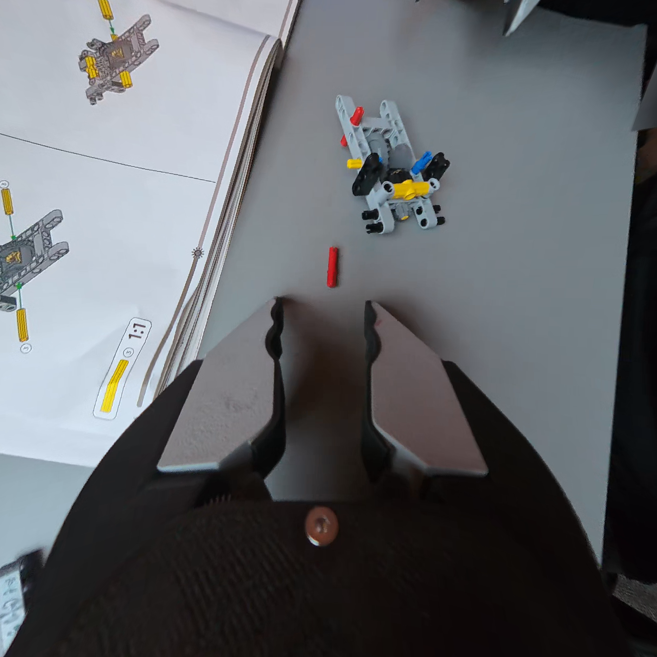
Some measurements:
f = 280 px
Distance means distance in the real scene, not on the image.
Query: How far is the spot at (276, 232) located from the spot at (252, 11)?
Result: 167 mm
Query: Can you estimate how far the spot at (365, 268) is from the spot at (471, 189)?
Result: 97 mm
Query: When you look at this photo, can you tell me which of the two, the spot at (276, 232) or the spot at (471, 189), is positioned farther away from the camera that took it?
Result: The spot at (471, 189)
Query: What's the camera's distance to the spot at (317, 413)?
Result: 145 mm
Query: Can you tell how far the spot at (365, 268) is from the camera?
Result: 167 mm
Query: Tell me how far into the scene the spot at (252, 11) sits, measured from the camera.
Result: 194 mm
